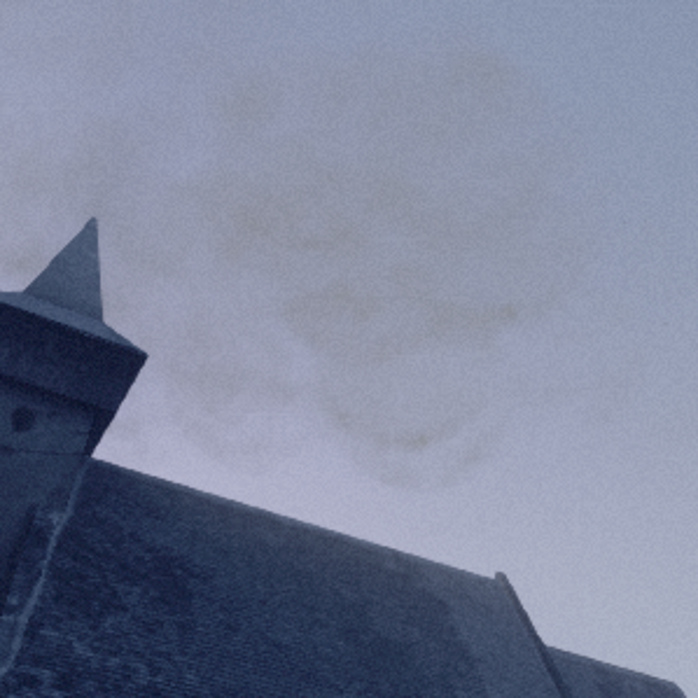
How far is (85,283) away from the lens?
1927 cm

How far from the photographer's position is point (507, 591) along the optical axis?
21381 mm

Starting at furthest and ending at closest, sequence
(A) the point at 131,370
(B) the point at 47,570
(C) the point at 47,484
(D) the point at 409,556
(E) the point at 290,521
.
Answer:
(D) the point at 409,556, (E) the point at 290,521, (A) the point at 131,370, (C) the point at 47,484, (B) the point at 47,570

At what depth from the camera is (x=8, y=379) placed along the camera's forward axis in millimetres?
15863

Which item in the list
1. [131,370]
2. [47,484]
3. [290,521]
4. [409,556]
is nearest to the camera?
[47,484]

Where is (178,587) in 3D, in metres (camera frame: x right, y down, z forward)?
(-3.66, 5.14, 15.05)

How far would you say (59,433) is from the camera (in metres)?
16.0

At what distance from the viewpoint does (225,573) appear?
16.2m

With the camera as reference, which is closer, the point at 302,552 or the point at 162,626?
the point at 162,626

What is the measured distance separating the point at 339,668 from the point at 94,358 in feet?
29.4

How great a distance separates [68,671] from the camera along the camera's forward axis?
38.6 feet

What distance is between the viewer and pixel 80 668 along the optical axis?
470 inches

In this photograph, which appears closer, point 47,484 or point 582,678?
point 47,484

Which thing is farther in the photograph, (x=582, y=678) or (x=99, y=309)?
(x=582, y=678)

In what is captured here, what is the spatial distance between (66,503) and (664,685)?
719 inches

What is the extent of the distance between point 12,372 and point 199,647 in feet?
24.1

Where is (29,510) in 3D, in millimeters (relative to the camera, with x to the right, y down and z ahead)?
(-6809, 3482, 14813)

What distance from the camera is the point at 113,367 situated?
17239 mm

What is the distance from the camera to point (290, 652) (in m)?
14.9

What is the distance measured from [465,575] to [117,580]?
10.7 meters

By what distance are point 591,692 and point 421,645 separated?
5921 mm

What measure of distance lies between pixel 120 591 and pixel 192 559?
228cm

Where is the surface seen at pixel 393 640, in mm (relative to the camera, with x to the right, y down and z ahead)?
(970, 6909, 16975)
